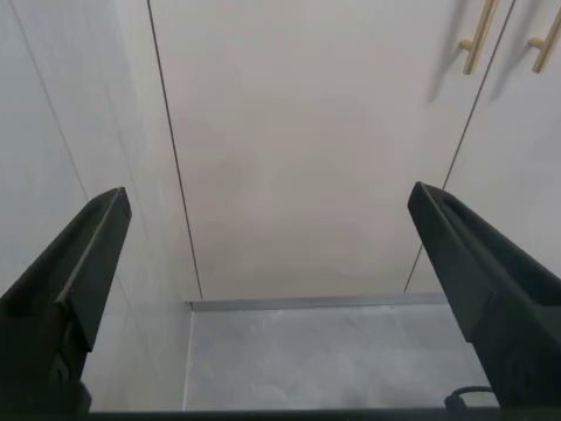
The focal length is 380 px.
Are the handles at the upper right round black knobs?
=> No, they are gold-coloured bars.
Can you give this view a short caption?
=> A dark gripper faces a pale cabinet above a grey floor.
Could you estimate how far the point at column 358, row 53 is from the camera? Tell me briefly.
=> Looks like 0.442 metres.
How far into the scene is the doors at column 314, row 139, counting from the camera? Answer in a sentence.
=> Its depth is about 0.510 metres.
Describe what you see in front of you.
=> I see pale cabinet doors with bar handles at the upper right, a grey floor below them, a whitish marbled surface on the left, and two dark gripper fingers at the sides.
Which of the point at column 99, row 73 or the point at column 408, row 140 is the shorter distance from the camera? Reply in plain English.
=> The point at column 99, row 73, by the look of it.
